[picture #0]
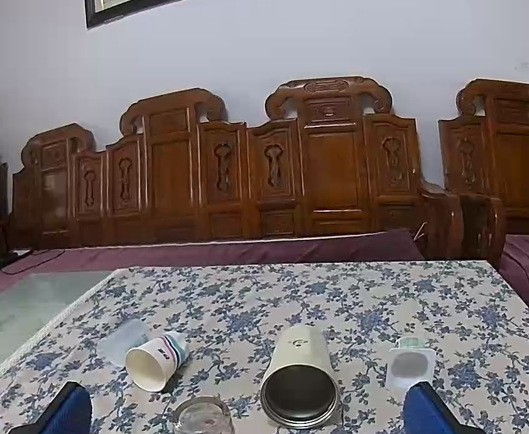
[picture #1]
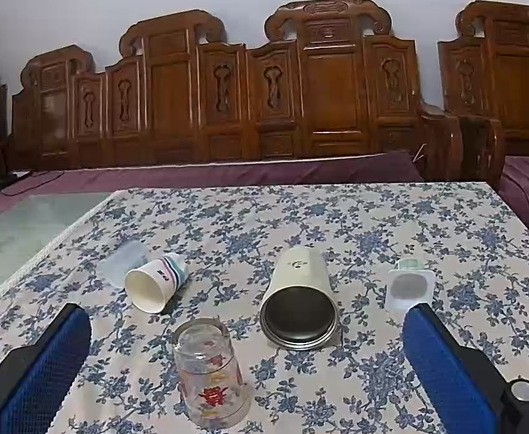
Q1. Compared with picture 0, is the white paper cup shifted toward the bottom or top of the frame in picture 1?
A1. top

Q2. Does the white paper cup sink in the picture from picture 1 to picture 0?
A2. yes

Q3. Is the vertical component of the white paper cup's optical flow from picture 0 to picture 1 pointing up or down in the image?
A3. up

